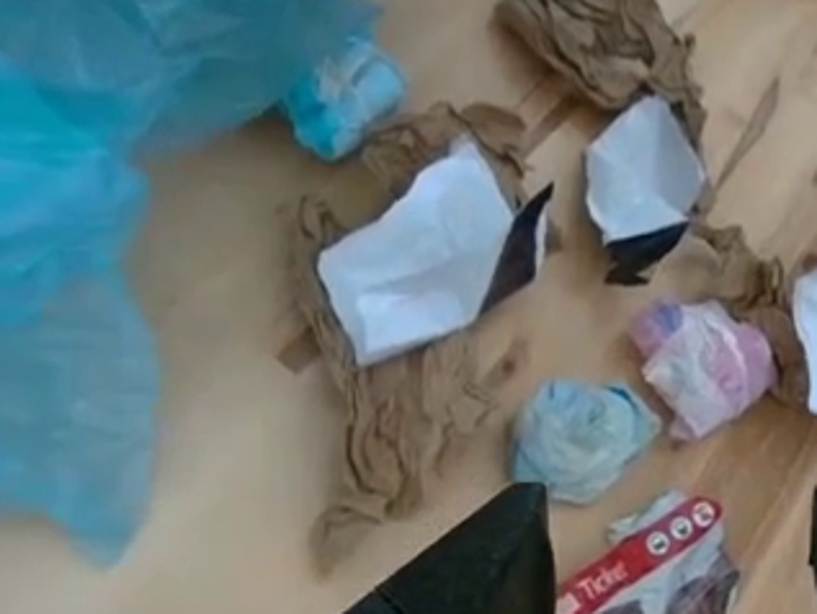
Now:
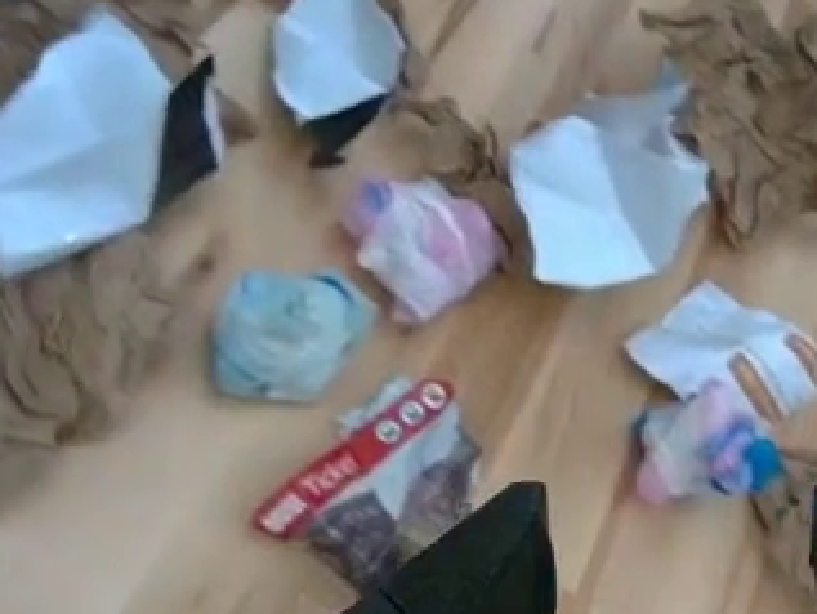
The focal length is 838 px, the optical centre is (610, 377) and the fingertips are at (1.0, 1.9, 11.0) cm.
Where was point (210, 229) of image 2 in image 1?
[515, 333]
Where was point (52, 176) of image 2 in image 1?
[413, 282]
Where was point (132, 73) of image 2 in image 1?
[482, 195]
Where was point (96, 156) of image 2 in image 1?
[449, 266]
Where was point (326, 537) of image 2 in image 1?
out of view
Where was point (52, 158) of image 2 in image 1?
[416, 267]
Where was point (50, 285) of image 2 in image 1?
[389, 374]
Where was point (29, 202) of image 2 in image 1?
[392, 303]
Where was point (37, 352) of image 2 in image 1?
[373, 433]
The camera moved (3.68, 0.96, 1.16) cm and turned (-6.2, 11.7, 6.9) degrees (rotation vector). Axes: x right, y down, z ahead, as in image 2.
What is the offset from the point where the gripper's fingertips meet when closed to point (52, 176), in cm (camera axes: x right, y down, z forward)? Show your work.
Same point in image 1: (413, 282)
Lens distortion: small
With the camera's turn undone = (413, 282) rotated by (6.2, -11.7, -6.9) degrees = (198, 216)
Disparity in x = 198 - 52 = 146 px
Pixels from centre = 198 - 610 = -412 px
Depth = (focal length * move right - pixels from centre * move ahead) / disparity = (838 * 3.68 - (-412) * 1.16) / 146 = (3083.84 - (-477.92)) / 146 = 3561.76 / 146 = 24.4 cm
Right of the camera ≈ -16.5 cm
Down from the camera ≈ -5.9 cm
Offset = (right, down, depth) - fingertips = (-16.5, -5.9, 24.4) - (1.0, 1.9, 11.0) = (-17.5, -7.8, 13.4) cm
Between the fingers? no
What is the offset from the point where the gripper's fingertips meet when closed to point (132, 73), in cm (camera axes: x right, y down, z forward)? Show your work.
Same point in image 1: (482, 195)
Lens distortion: small
With the camera's turn undone = (482, 195) rotated by (6.2, -11.7, -6.9) degrees = (263, 113)
Disparity in x = 263 - 132 = 131 px
Pixels from centre = 263 - 610 = -347 px
Depth = (focal length * move right - pixels from centre * move ahead) / disparity = (838 * 3.68 - (-347) * 1.16) / 131 = (3083.84 - (-402.52)) / 131 = 3486.36 / 131 = 26.6 cm
Right of the camera ≈ -15.4 cm
Down from the camera ≈ -9.8 cm
Offset = (right, down, depth) - fingertips = (-15.4, -9.8, 26.6) - (1.0, 1.9, 11.0) = (-16.4, -11.7, 15.6) cm
Between the fingers? no
